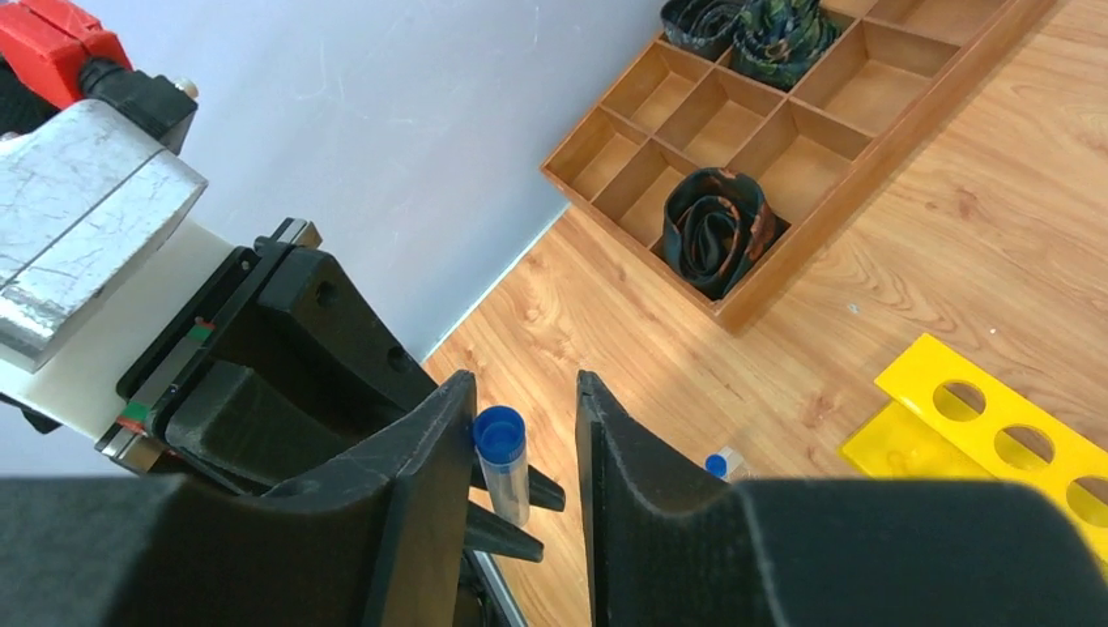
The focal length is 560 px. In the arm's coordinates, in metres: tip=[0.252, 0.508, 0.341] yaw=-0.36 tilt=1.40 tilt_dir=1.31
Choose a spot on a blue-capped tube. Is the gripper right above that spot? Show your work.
Blue-capped tube: at (498, 425)
Spot straight below the gripper: (775, 530)
Offset right in the image ≈ -0.001 m
Offset up in the image ≈ -0.013 m, after correcting for the viewing angle (in raw pixels, the point is above the landing spot)
Image right, in the arm's axes = (cos(yaw), sin(yaw)) = (cos(-0.36), sin(-0.36)) = (0.936, -0.352)
Image up, in the arm's axes = (-sin(yaw), cos(yaw)) = (0.352, 0.936)
Move = offset right · image right + offset up · image up = -0.001 · (0.936, -0.352) + (-0.013) · (0.352, 0.936) = (-0.006, -0.012) m
Goal = tip + move = (0.252, 0.508) + (-0.006, -0.012) = (0.246, 0.496) m
Length of the move = √((-0.006)² + (-0.012)²) = 0.013 m
Lined up (within 0.02 m)? 0.013 < 0.02, so yes
